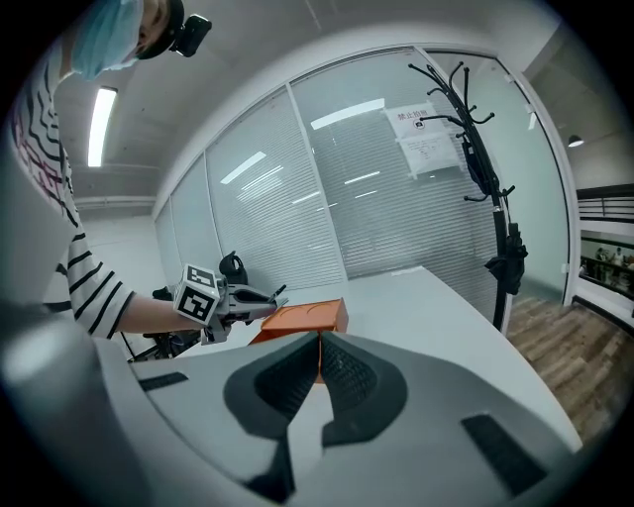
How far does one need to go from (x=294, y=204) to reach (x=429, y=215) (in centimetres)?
83.1

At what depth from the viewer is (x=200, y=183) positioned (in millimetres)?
1290

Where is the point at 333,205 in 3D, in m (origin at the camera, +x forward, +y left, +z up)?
(0.892, -0.088, 0.313)

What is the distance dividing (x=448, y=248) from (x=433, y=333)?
2.232 ft

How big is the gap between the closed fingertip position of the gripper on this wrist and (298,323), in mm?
338

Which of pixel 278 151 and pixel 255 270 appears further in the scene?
pixel 255 270

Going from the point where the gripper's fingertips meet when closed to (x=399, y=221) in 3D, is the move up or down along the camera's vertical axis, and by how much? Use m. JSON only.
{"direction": "up", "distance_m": 0.252}

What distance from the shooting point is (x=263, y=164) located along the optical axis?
996 millimetres

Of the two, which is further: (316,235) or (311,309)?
(316,235)

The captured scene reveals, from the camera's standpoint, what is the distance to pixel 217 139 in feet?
3.70

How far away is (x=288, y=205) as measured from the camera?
0.98 meters

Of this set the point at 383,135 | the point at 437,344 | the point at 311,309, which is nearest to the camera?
the point at 437,344

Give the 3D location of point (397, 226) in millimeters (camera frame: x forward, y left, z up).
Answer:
(791, -450, 171)

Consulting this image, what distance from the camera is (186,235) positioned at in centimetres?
152.8

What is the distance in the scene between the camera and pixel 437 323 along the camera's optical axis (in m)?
0.31

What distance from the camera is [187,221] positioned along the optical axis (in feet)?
4.85

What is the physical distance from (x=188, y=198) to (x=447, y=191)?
2458 mm

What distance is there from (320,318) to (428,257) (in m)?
0.74

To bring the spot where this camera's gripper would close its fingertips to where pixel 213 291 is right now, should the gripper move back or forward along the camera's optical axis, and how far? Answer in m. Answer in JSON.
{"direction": "forward", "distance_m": 0.110}

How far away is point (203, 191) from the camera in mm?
1284

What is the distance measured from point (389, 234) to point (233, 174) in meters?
1.33

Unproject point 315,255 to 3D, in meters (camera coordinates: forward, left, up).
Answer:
(0.976, 0.023, 0.001)

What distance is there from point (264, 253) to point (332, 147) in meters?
0.89

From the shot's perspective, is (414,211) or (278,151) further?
(278,151)

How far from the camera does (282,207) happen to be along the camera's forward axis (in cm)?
99.8

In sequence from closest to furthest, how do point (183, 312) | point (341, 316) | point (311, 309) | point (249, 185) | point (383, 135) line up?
point (183, 312) < point (341, 316) < point (311, 309) < point (383, 135) < point (249, 185)

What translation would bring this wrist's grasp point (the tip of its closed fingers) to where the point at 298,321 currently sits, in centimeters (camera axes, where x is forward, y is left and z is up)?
(31.2, 5.3, -14.0)
